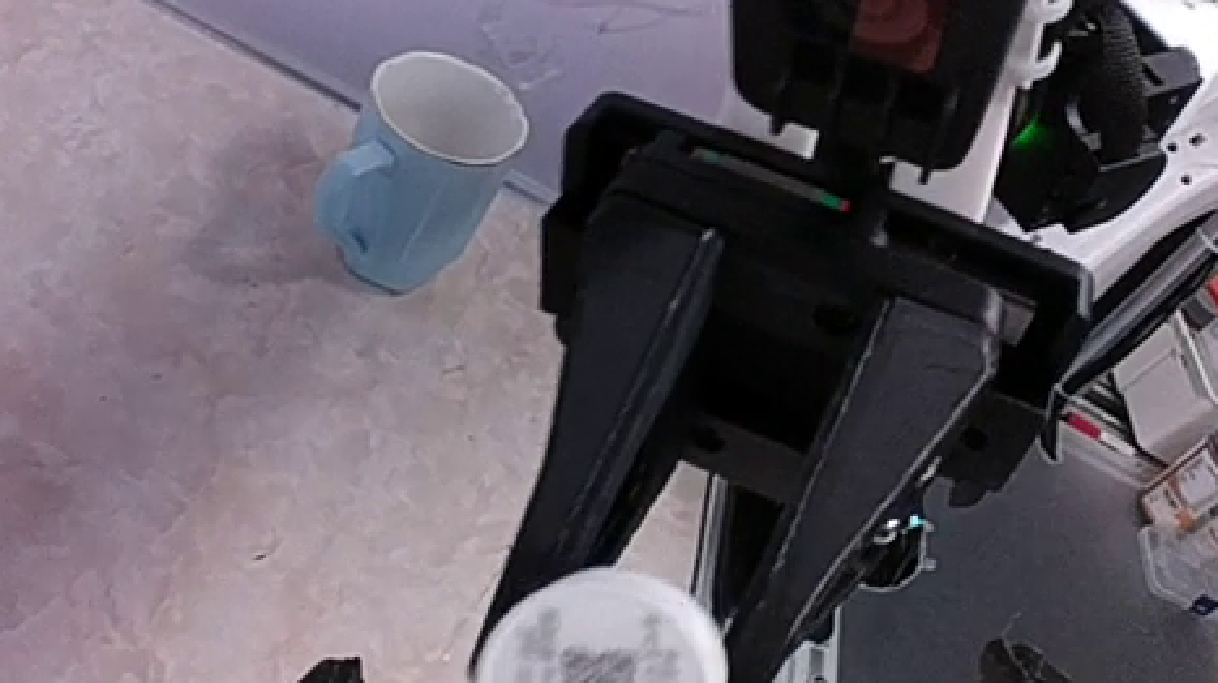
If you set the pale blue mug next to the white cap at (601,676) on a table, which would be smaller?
white cap
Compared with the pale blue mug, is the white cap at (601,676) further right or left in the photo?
right
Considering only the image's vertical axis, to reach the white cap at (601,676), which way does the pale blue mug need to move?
down
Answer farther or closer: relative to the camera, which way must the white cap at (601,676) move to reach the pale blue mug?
farther
